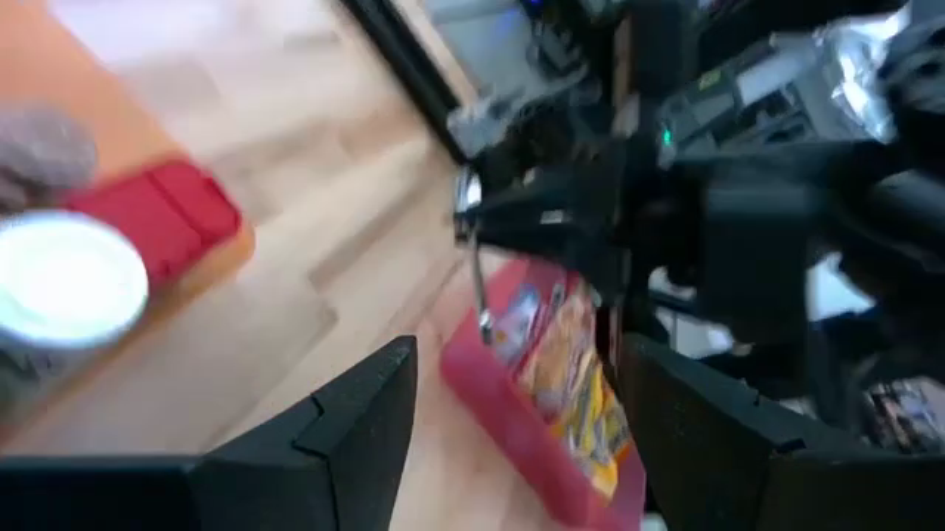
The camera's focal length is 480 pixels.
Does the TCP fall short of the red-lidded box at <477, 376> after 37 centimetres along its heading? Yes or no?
No
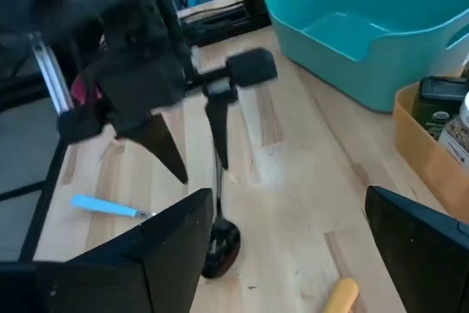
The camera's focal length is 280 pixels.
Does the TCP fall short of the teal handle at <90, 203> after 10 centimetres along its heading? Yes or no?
Yes
